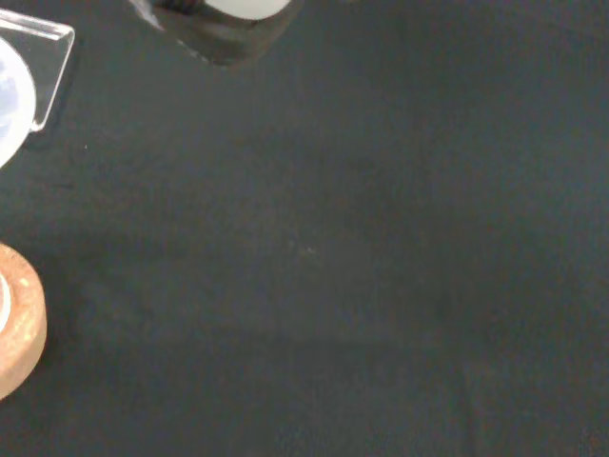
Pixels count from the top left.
The depth of the surface at (128, 233) is 34 centimeters.
The Euclidean distance from the surface at (351, 427) to the surface at (312, 101) measures 25 centimeters.
A straight line from the surface at (27, 175) to the surface at (128, 233) would be 7 centimeters long.
From the look of it, the surface at (27, 175) is 35 centimeters from the camera.
The surface at (312, 101) is at a depth of 45 centimeters.
The distance from the camera to the surface at (351, 427) is 32 centimeters.
The distance between the lens and the surface at (578, 265) is 45 centimeters.
